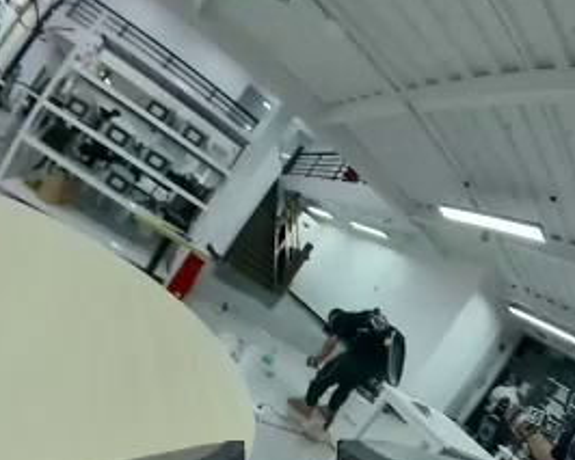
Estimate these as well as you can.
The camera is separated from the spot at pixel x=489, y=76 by 6.9 ft.
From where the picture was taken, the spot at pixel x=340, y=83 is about 11.7 ft away.
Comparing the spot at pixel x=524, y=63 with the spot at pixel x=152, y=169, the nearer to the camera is the spot at pixel x=524, y=63.
